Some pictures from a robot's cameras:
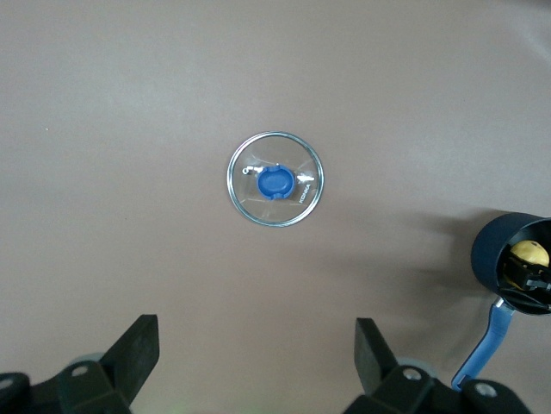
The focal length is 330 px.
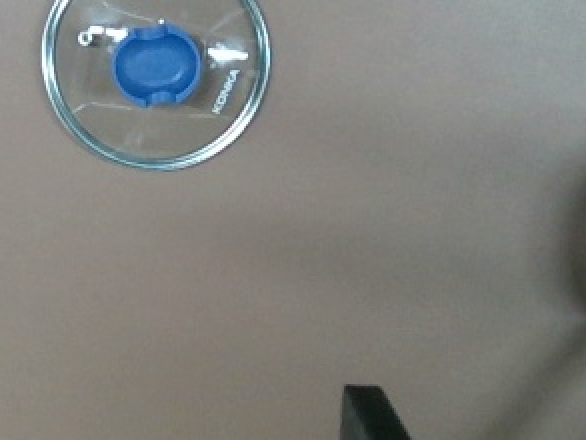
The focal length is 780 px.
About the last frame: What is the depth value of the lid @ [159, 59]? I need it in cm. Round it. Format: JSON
{"result_cm": 52}
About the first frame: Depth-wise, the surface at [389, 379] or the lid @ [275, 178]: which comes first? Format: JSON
{"result": "surface at [389, 379]"}
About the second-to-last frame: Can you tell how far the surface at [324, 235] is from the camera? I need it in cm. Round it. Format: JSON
{"result_cm": 62}
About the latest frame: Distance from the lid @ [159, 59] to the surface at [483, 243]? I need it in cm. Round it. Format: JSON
{"result_cm": 31}
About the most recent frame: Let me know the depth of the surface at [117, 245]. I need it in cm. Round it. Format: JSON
{"result_cm": 61}
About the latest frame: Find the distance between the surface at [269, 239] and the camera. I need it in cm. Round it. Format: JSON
{"result_cm": 63}
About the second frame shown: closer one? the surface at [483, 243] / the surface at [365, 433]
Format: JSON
{"result": "surface at [365, 433]"}
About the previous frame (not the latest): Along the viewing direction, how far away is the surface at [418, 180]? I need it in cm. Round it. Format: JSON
{"result_cm": 61}
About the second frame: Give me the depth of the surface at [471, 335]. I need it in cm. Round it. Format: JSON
{"result_cm": 68}
